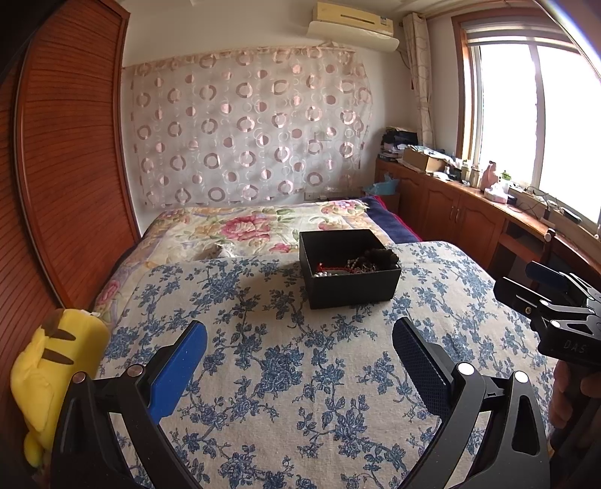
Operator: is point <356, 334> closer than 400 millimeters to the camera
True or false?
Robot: True.
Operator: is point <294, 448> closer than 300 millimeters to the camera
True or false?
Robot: True.
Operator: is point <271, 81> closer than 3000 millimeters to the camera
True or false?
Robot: True.
